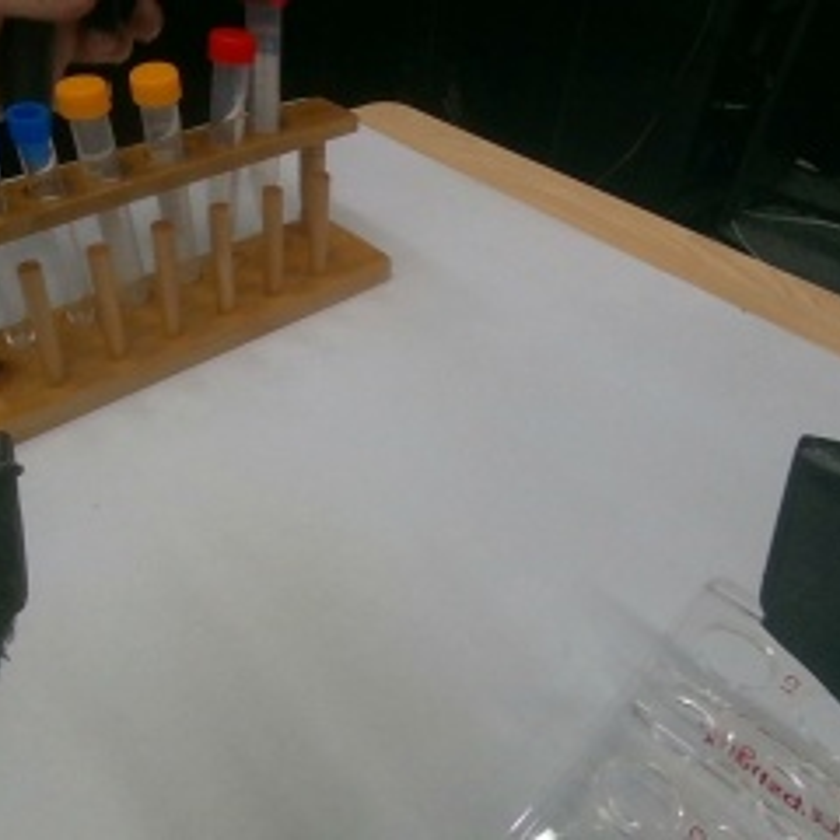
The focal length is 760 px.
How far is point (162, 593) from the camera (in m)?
0.278
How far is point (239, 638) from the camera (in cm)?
26.4
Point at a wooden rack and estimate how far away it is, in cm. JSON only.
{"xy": [292, 271], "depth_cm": 41.3}
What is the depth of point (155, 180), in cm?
34.3
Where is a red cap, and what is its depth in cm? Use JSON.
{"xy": [229, 43], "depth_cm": 33.8}
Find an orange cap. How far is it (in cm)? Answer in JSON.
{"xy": [82, 96], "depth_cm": 31.2}
